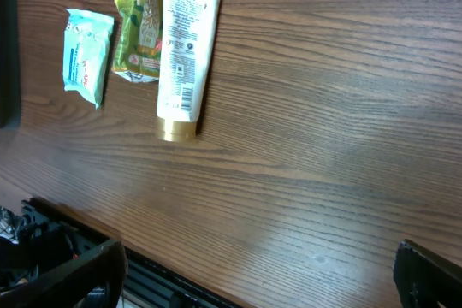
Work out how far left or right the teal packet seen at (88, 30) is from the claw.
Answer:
It comes to 24.2 centimetres to the left.
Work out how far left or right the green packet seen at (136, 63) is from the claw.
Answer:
It comes to 14.8 centimetres to the left.
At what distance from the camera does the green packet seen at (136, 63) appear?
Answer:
It's about 33.2 centimetres away.
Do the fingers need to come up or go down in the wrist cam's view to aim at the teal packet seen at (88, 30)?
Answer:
The answer is up.
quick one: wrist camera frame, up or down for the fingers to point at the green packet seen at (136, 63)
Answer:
Up, in its own frame.
